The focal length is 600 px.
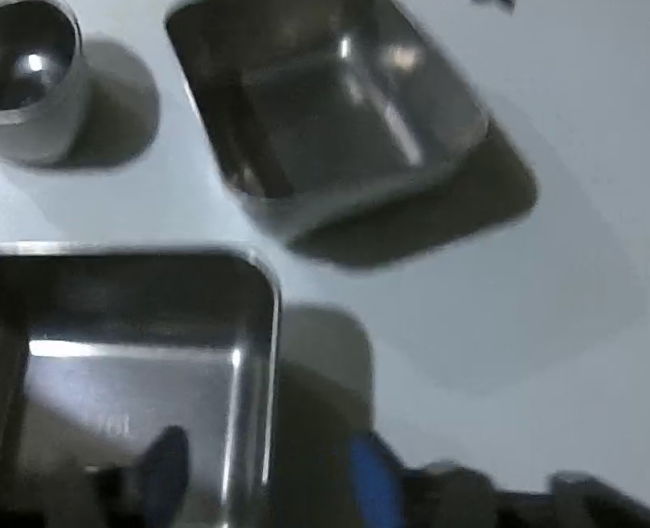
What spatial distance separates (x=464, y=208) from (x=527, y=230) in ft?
0.097

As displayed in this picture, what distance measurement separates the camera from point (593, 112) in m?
0.289

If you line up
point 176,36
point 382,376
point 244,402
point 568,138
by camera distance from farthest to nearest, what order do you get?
point 568,138 → point 176,36 → point 382,376 → point 244,402

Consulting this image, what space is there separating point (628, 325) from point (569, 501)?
0.593ft

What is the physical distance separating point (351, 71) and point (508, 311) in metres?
0.146

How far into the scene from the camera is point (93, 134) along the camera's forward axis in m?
0.284

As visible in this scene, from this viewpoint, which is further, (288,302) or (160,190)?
(160,190)

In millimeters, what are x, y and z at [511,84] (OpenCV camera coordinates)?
(99, -95, 298)

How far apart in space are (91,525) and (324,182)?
0.678 ft

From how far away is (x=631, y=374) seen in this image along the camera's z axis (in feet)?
0.724

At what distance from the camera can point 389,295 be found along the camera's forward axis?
23.8 centimetres

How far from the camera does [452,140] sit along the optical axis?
24.7 centimetres

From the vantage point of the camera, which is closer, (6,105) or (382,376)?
(382,376)

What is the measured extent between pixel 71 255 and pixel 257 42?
6.17 inches

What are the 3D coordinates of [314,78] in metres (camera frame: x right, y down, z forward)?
(-0.004, -0.094, 0.294)

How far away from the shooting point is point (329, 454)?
0.679ft

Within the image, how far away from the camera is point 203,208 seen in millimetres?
261

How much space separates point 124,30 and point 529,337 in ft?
0.916

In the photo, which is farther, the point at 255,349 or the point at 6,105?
the point at 6,105

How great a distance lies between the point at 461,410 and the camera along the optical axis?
215 millimetres

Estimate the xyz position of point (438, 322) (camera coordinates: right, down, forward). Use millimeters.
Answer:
(45, 23, 232)

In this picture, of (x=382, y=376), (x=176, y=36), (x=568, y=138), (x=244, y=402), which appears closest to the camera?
(x=244, y=402)

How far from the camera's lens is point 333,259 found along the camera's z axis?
24.7cm
